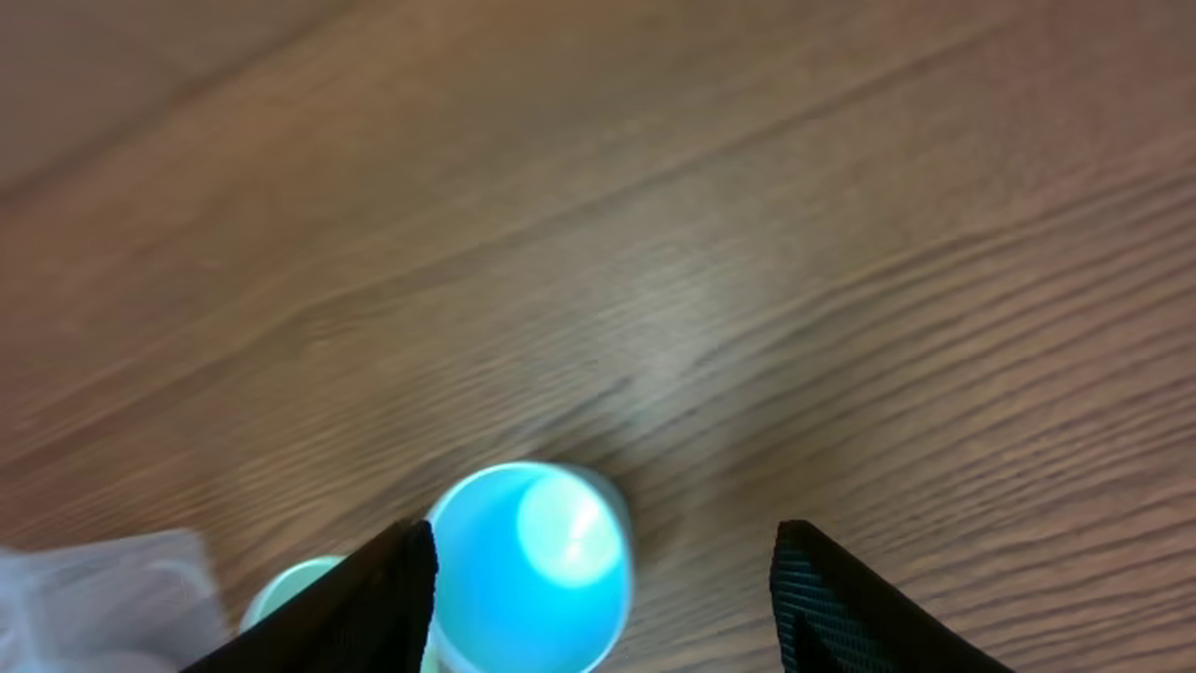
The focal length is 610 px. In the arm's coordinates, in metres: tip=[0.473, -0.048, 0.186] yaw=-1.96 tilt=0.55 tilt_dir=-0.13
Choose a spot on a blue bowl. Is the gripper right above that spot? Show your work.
Blue bowl: at (529, 522)
Spot straight below the gripper: (659, 449)
Offset right in the picture: about -0.052 m
Offset up in the picture: about -0.028 m
Picture right, in the arm's axes = (cos(yaw), sin(yaw)) = (cos(-1.96), sin(-1.96)) = (-0.379, -0.925)
Picture up, in the arm's axes = (-sin(yaw), cos(yaw)) = (0.925, -0.379)
Move = offset right * picture right + offset up * picture up = -0.052 * (-0.379, -0.925) + (-0.028) * (0.925, -0.379) = (-0.006, 0.059) m
Target = tip + move = (0.473, -0.048) + (-0.006, 0.059) = (0.467, 0.011) m
Length of the move = sqrt((-0.006)^2 + 0.059^2) = 0.059 m
Lined up (within 0.02 m)? 0.059 >= 0.02, so no
